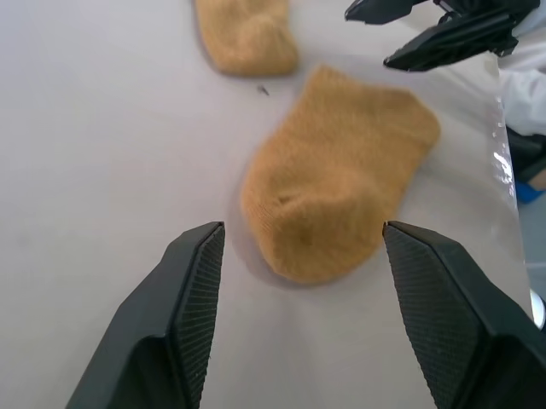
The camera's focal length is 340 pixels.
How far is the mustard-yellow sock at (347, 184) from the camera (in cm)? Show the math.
Actual size ≈ 7.7 cm
Endpoints: (267, 141), (395, 210)
Apparent size = √((395 - 267)² + (210 - 141)²) = 145 px
Depth = focal length · actual size / apparent size = 340 · 7.7 / 145 = 18.1 cm
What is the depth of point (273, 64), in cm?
22.3
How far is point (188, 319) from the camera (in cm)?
6.4
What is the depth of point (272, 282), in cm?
12.9
